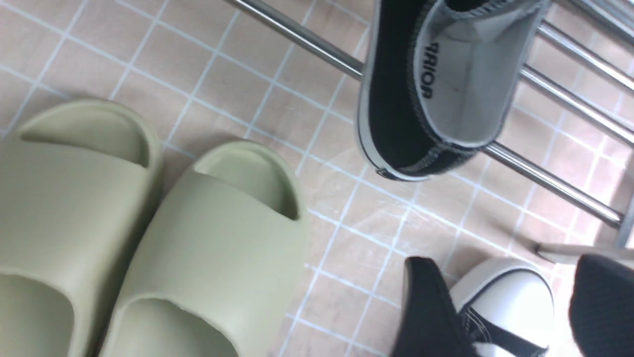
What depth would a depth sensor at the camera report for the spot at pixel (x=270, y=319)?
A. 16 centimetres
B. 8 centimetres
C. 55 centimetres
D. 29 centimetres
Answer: D
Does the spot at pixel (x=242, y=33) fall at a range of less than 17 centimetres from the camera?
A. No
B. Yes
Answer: A
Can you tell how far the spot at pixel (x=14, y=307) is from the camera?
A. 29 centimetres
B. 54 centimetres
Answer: A
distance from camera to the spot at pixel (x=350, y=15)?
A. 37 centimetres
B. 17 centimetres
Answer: A
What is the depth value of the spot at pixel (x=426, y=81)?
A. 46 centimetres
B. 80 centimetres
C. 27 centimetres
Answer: C
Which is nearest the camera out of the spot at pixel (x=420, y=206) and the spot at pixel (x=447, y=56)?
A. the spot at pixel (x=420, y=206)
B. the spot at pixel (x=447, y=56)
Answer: B
